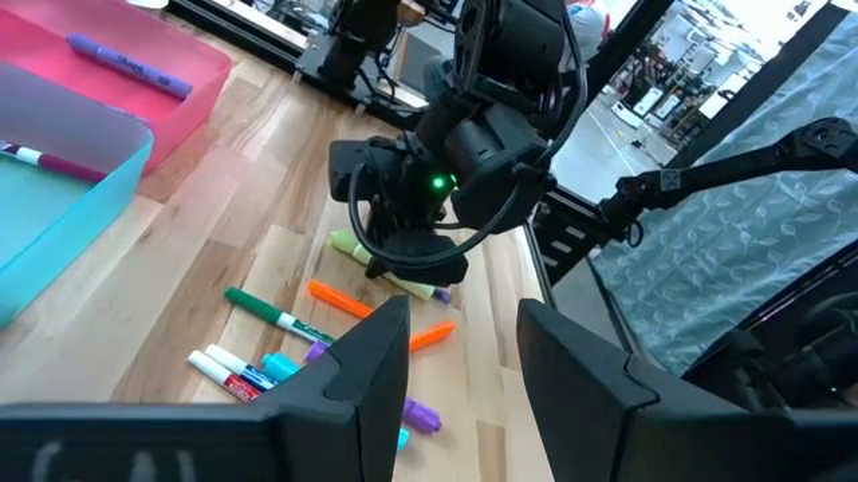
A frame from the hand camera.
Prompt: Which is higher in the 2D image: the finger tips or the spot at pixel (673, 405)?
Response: In the 2D image, the finger tips appear higher than the spot at pixel (673, 405).

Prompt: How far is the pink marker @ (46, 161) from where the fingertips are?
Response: The gap from the gripper tips to the pink marker @ (46, 161) is around 39.5 centimeters.

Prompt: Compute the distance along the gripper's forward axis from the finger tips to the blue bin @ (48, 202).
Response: Along the tool axis, the blue bin @ (48, 202) sits beyond the tool tip by 21.8 centimeters.

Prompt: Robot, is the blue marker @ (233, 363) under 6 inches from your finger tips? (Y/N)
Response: N

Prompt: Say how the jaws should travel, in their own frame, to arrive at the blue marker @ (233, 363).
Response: The fingertips will meet the blue marker @ (233, 363) after a gripper-frame move of 15.0 centimeters to the left, 12.8 centimeters down and 16.1 centimeters forward.

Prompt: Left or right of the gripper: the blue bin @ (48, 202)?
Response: The blue bin @ (48, 202) is positioned to the gripper's left.

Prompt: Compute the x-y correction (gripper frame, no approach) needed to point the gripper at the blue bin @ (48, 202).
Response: To line the gripper up with the blue bin @ (48, 202) in its own frame, it should move 30.0 centimeters to the left and 2.6 centimeters down.

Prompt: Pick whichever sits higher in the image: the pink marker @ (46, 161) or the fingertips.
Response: The pink marker @ (46, 161) is higher in the image.

